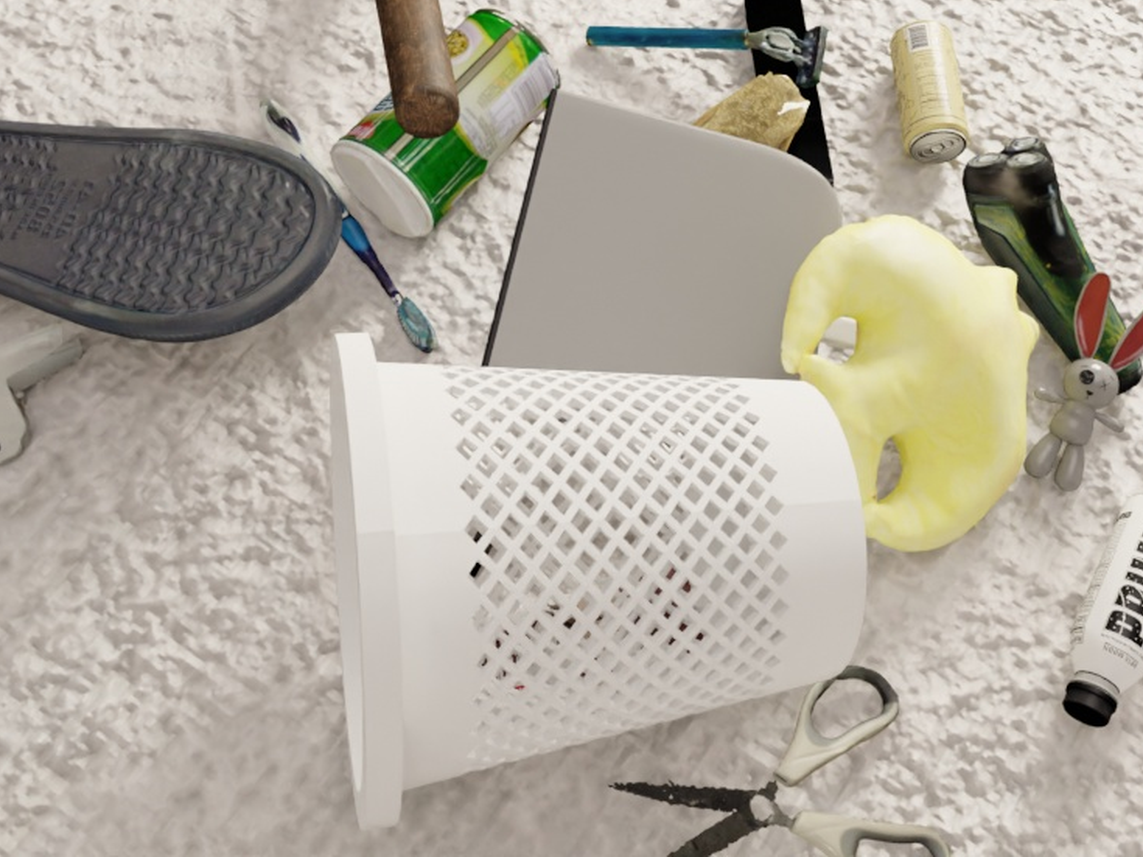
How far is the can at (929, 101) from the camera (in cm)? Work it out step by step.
Edges: (919, 22), (939, 164)
Real span ≈ 8.4 cm
Apparent span = √((939 - 919)² + (164 - 22)²) = 143 px
Focal length ≈ 1430 px
Depth = focal length · real span / apparent span = 1430 · 8.4 / 143 = 84.0 cm
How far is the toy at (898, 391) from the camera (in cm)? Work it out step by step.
Edges: (909, 216), (909, 552)
Real span ≈ 16.7 cm
Apparent span = 552 - 216 = 336 px
Depth = focal length · real span / apparent span = 1430 · 16.7 / 336 = 71.1 cm
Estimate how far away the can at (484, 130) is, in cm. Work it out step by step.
Edges: (536, 34), (364, 207)
Real span ≈ 13.3 cm
Apparent span = √((536 - 364)² + (207 - 34)²) = 244 px
Depth = focal length · real span / apparent span = 1430 · 13.3 / 244 = 77.9 cm
